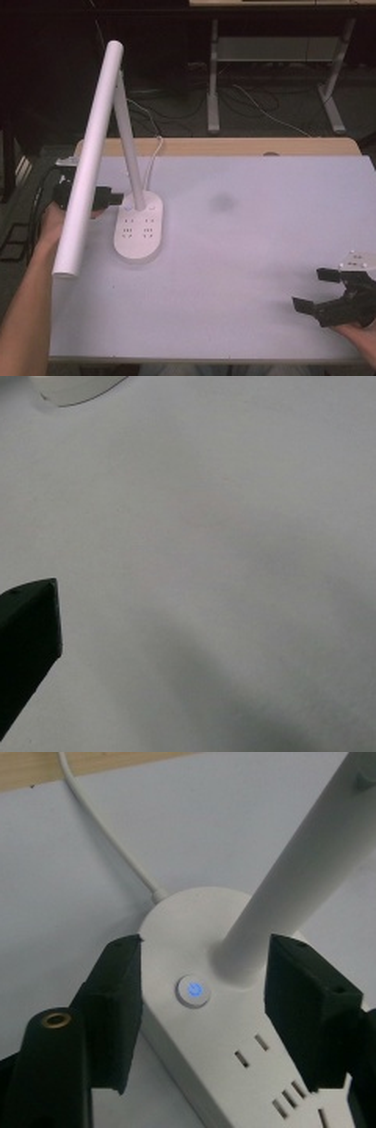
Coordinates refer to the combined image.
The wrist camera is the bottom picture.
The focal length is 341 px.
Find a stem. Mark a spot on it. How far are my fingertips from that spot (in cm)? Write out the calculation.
Where the fingertips would meet: pixel (202, 962), depth ≈ 11.4 cm
Stem: pixel (303, 862), depth ≈ 10.4 cm
Forward = object depth − fingertip depth = 10.4 − 11.4 = -1.0 cm
Right of the fingertips ≈ 3.0 cm
Down from the fingertips ≈ -3.1 cm
Total distance = √(forward² + right² + down²) = √((-1.0)² + 3.0² + (-3.1)²) = 4.4 cm
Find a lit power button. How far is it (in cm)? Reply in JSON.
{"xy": [194, 990], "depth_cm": 15.5}
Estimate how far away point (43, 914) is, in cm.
19.5
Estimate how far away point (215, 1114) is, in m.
0.140
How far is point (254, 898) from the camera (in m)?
0.128
